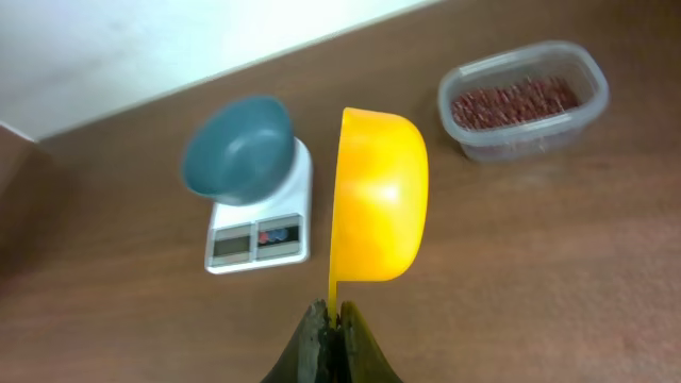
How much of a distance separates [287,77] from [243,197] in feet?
1.13

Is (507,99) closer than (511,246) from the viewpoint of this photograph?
No

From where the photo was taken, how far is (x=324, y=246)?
45.2cm

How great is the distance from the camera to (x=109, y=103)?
2.825 ft

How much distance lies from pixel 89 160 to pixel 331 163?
2.104 feet

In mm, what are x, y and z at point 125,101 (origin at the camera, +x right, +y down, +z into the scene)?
(-530, -222, 855)

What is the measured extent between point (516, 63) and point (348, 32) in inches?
15.09

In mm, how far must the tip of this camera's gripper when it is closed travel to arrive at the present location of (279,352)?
348

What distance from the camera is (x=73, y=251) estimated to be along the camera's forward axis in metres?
0.64

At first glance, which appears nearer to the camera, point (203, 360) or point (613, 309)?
point (613, 309)

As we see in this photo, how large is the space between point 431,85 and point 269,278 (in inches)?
14.69

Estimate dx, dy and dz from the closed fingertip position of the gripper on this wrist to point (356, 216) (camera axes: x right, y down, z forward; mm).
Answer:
(6, -28, 2)

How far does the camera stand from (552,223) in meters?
0.36

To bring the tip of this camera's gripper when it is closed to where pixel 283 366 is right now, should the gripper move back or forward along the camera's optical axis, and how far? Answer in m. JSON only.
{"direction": "back", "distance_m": 0.035}

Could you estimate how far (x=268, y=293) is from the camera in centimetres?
44.5

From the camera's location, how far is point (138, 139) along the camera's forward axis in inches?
30.43

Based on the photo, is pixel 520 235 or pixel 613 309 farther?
pixel 520 235

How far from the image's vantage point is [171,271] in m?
0.53

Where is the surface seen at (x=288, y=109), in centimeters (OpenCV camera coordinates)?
(-8.9, -14.9, 63.3)

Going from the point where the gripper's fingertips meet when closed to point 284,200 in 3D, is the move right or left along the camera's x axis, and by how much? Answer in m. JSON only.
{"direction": "left", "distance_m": 0.074}

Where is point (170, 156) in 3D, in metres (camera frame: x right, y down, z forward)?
(-0.335, -0.067, 0.691)

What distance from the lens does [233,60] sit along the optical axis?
759mm

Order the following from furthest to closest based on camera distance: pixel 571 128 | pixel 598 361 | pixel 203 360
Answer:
pixel 203 360 → pixel 571 128 → pixel 598 361

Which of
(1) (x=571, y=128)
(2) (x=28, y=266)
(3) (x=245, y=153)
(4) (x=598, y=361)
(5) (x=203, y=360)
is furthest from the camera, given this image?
(2) (x=28, y=266)

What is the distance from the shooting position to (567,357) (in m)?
0.30

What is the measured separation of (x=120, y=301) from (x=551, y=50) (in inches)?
26.96

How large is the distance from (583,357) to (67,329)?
692 millimetres
